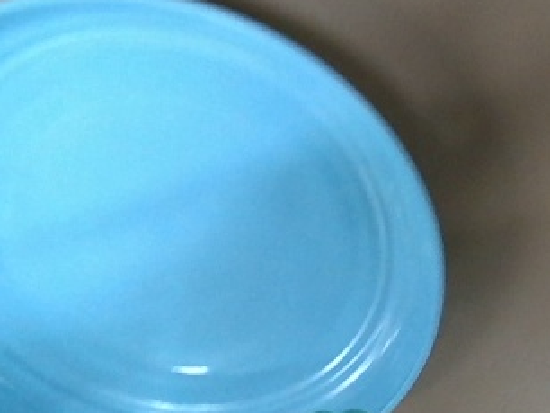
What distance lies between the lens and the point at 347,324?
26.3 centimetres

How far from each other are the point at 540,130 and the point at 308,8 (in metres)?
0.09

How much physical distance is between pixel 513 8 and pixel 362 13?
0.153 feet

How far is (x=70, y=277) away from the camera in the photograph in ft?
0.89

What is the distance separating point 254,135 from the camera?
0.23 m

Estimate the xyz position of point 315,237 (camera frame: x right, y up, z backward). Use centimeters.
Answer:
(1.5, -1.1, -24.8)

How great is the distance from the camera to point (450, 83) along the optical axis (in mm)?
220

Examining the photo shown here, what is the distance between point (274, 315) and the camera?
0.879 ft

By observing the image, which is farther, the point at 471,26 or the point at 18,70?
the point at 18,70

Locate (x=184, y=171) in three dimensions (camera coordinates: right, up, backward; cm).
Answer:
(-3.0, 1.2, -24.5)

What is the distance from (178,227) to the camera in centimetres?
25.6

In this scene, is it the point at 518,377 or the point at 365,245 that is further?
the point at 518,377

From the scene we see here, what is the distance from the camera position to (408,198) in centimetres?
21.8

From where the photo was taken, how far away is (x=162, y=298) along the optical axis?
10.71 inches

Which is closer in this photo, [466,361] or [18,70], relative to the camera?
[18,70]

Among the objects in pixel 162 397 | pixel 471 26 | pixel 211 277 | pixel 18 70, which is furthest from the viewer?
pixel 162 397

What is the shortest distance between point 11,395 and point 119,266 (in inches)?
2.81

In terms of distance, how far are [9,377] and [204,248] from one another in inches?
3.79

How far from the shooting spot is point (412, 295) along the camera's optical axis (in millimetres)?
240

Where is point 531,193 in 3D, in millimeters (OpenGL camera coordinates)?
(89, 5, -234)

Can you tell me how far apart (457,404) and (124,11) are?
19.9 centimetres

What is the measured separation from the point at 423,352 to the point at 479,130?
8.1cm

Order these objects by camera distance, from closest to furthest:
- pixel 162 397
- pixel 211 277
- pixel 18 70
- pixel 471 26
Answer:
pixel 471 26
pixel 18 70
pixel 211 277
pixel 162 397
